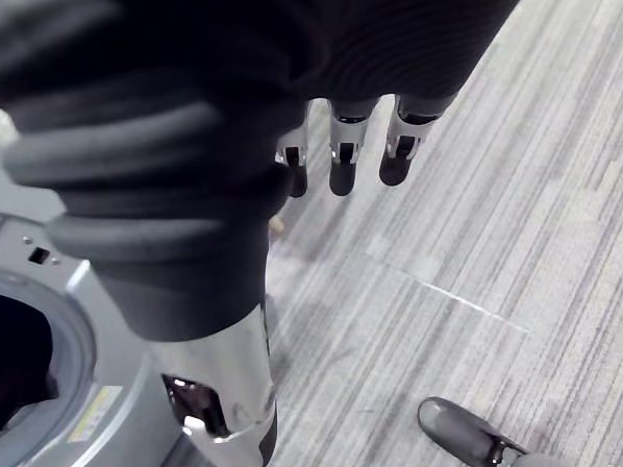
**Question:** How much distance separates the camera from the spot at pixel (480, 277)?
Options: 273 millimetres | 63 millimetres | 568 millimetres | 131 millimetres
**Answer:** 568 millimetres

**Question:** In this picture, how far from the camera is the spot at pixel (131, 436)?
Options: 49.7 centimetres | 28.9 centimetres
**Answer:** 49.7 centimetres

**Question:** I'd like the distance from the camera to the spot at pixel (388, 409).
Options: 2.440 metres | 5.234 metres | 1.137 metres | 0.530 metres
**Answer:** 0.530 metres

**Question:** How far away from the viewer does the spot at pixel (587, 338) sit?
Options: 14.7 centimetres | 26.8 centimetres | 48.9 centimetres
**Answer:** 48.9 centimetres

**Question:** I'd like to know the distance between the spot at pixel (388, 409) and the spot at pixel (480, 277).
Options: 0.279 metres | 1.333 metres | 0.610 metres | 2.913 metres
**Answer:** 0.279 metres

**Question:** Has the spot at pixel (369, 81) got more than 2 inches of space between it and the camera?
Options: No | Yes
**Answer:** Yes

